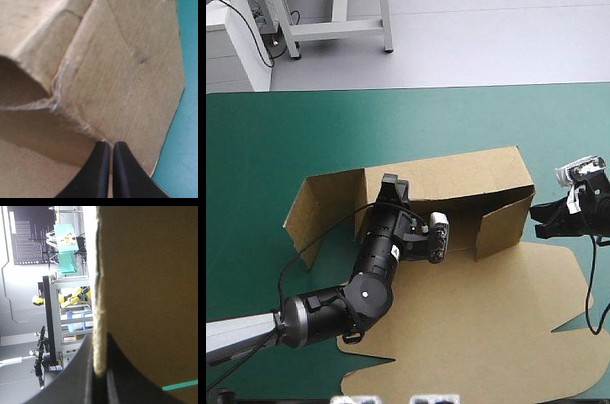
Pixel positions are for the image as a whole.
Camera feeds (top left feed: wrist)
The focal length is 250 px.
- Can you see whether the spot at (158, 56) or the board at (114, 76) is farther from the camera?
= spot at (158, 56)
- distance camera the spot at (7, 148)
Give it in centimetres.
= 30.1
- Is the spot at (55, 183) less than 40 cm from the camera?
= yes
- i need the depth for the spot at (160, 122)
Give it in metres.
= 0.208
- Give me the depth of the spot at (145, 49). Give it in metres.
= 0.138
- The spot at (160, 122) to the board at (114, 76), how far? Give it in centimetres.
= 10.5
